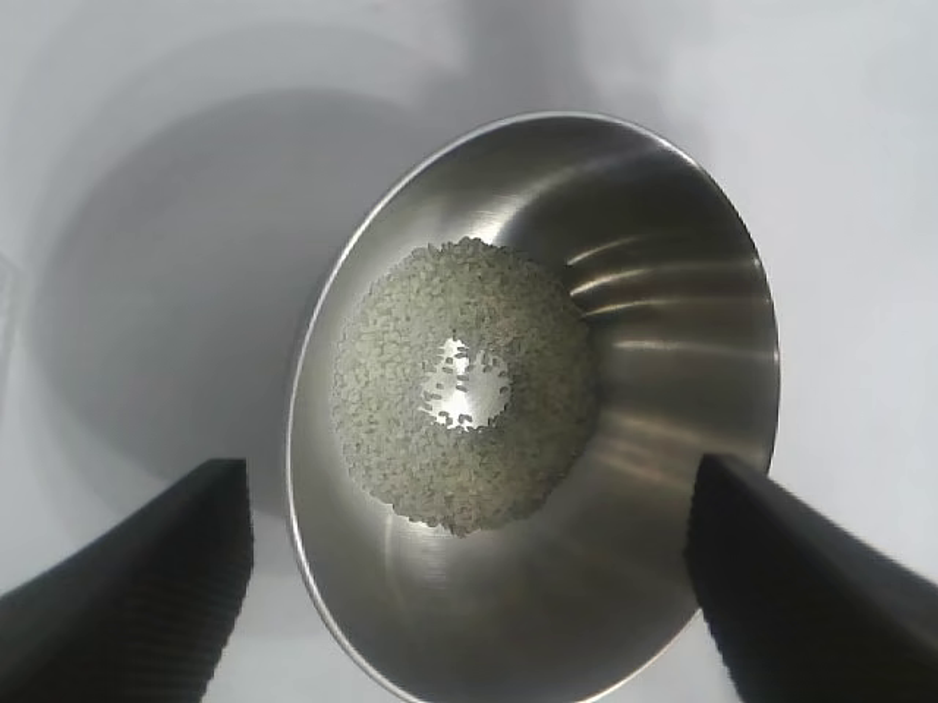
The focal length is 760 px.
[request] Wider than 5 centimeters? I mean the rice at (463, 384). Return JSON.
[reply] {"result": true}
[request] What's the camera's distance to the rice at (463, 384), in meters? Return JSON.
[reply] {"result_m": 0.346}
